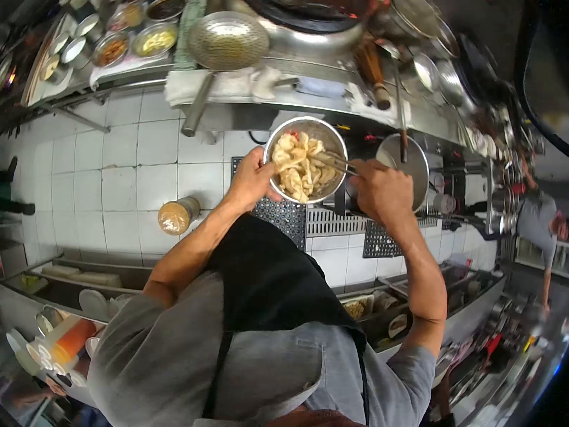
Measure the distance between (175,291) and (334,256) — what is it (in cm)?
125.9

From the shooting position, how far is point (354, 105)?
57.0 centimetres

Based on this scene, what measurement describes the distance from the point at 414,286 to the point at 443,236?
1733 mm

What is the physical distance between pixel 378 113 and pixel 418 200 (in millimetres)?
763

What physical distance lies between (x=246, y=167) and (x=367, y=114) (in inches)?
17.68

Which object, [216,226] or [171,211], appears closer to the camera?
[216,226]

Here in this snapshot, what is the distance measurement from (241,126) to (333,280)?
3.932 ft

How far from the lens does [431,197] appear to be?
1.401m

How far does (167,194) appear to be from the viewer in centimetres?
116.8

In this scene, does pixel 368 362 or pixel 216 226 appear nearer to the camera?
pixel 368 362

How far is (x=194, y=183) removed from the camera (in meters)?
1.226

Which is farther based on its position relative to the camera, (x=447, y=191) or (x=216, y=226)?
(x=447, y=191)

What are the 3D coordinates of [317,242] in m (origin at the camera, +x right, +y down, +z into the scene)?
(0.221, 0.193, 1.445)

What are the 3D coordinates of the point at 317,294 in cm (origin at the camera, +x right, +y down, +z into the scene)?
(5.2, 12.3, 31.6)

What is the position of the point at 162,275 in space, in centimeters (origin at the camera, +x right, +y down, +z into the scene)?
(-21.3, 11.3, 33.4)

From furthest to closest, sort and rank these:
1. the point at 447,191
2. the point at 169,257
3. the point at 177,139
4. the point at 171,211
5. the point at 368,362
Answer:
1. the point at 447,191
2. the point at 177,139
3. the point at 171,211
4. the point at 169,257
5. the point at 368,362

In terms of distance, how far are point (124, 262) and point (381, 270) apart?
1784 millimetres

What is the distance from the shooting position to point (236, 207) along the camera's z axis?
1.190 feet

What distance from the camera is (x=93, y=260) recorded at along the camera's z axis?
3.247 feet

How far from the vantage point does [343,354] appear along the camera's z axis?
0.224 m

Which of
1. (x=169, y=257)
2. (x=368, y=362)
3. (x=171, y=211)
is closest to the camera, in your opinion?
(x=368, y=362)

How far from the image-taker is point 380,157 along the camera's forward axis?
1051 millimetres

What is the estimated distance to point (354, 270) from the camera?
1489mm
